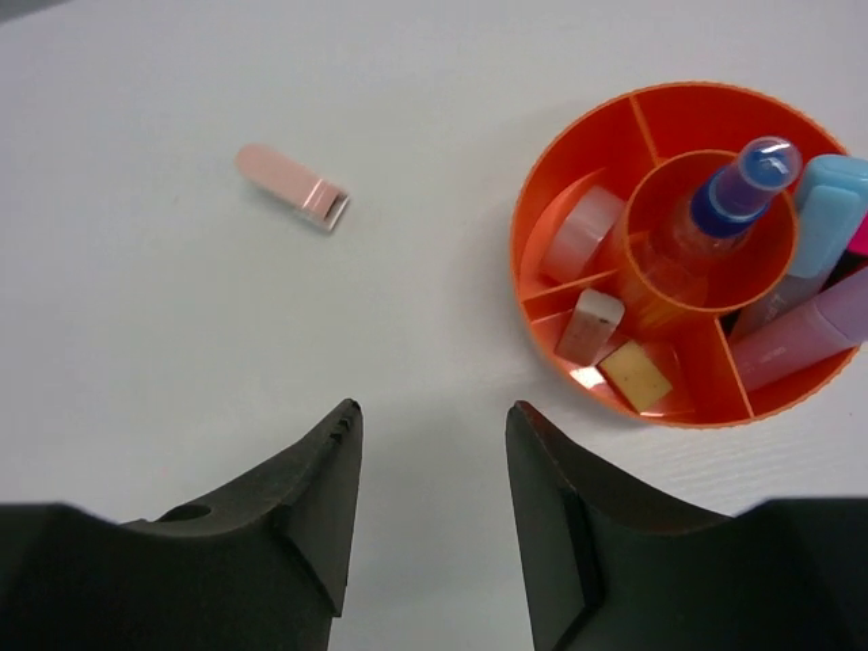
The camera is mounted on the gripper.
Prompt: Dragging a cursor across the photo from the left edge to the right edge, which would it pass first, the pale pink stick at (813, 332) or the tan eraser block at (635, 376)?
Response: the tan eraser block

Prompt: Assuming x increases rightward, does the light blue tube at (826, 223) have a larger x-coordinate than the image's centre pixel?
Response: yes

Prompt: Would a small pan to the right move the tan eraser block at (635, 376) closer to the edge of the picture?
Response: no

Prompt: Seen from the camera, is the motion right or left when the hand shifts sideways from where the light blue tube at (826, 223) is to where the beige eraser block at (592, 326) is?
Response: left

